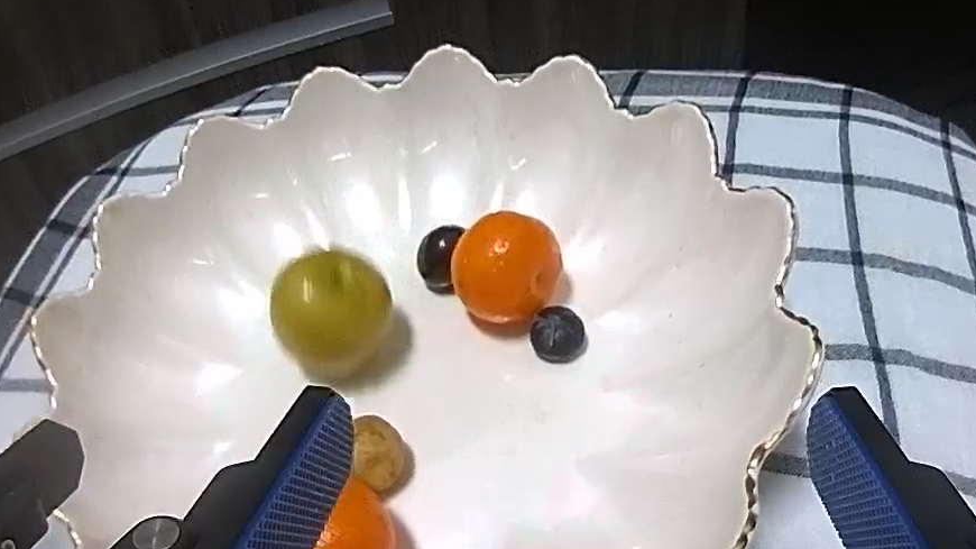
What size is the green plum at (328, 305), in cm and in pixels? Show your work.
Physical size ≈ 4.7 cm
Edges: (290, 261), (372, 356)
Apparent size = √((372 - 290)² + (356 - 261)²) = 125 px
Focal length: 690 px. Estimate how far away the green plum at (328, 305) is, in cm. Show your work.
Depth = focal length · physical size / apparent size = 690 · 4.7 / 125 = 25.9 cm
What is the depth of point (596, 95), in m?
0.303
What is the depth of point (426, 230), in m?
0.320
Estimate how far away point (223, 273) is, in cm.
28.6
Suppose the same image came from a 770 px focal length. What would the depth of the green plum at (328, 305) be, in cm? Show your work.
Depth = focal length · physical size / apparent size = 770 · 4.7 / 125 = 29.0 cm
